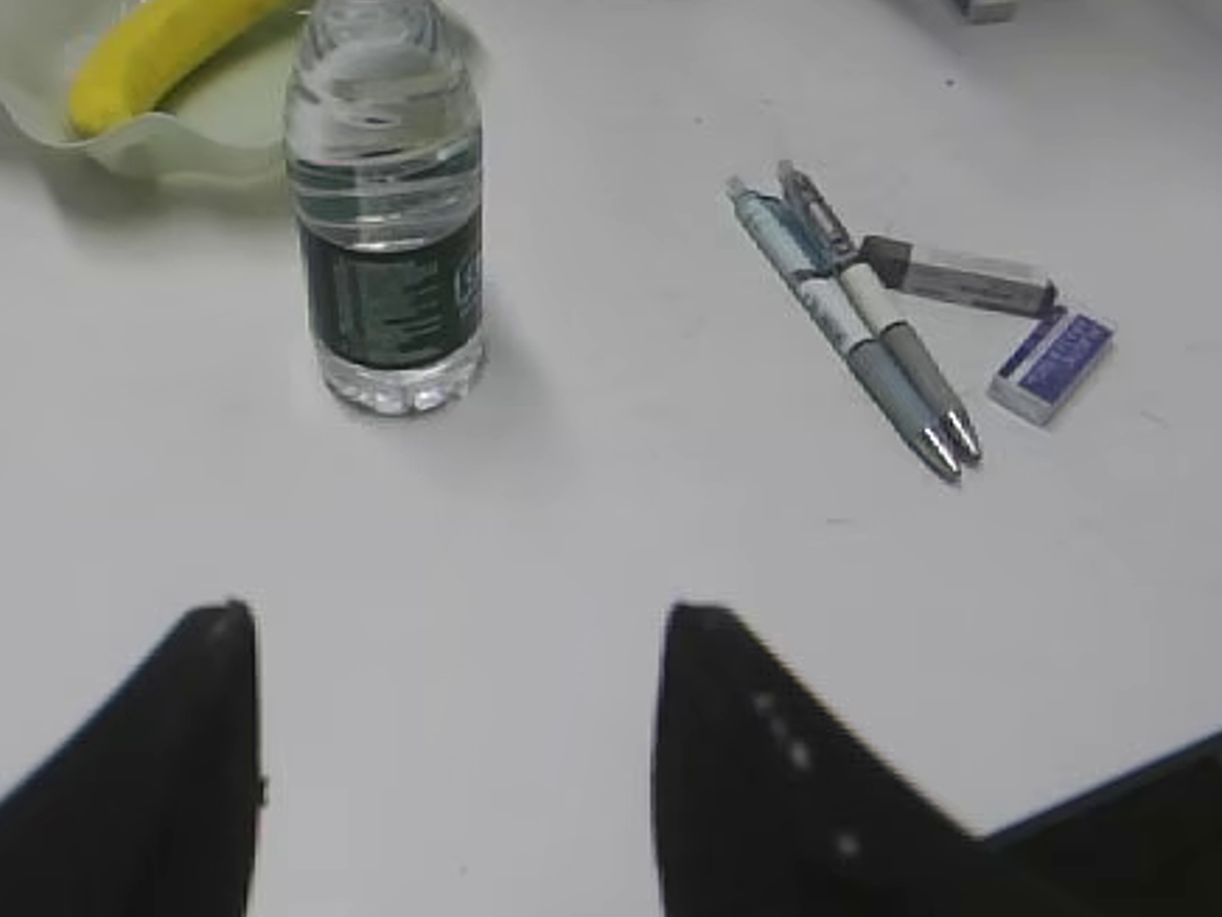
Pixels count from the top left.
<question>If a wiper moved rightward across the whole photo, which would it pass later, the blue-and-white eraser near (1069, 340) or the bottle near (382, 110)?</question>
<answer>the blue-and-white eraser</answer>
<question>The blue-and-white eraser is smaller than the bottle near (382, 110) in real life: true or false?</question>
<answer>true</answer>
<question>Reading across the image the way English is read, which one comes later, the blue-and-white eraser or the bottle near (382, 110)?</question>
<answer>the blue-and-white eraser</answer>
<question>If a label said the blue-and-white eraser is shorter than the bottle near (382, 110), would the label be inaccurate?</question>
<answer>no</answer>
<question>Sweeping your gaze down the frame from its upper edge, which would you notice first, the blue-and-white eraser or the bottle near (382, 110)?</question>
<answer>the bottle</answer>
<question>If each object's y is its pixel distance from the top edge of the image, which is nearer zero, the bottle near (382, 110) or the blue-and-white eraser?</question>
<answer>the bottle</answer>
